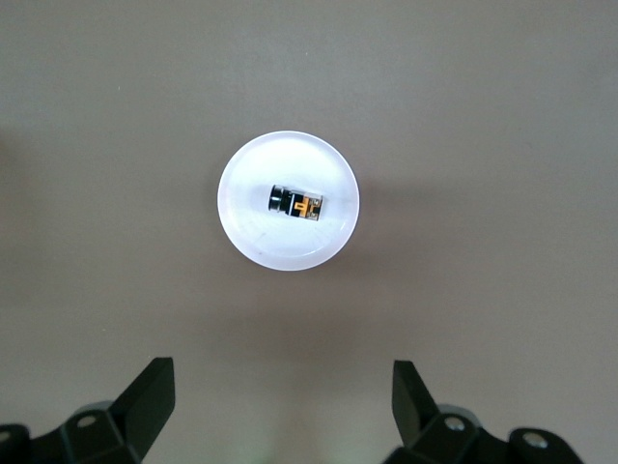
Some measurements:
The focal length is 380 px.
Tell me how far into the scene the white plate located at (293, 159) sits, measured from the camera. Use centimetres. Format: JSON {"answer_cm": 48.6}
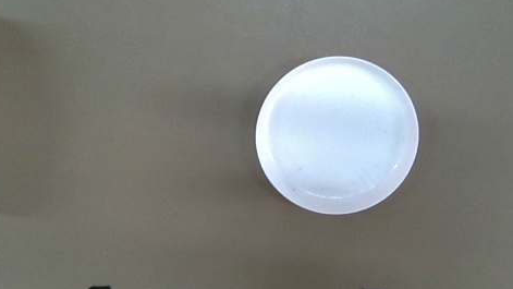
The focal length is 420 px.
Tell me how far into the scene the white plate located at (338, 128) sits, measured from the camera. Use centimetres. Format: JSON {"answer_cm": 49.2}
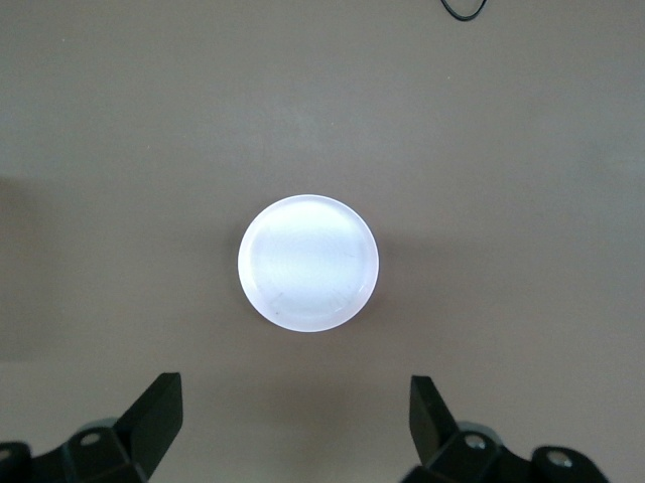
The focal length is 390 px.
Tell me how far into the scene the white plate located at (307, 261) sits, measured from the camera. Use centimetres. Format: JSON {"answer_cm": 52.6}
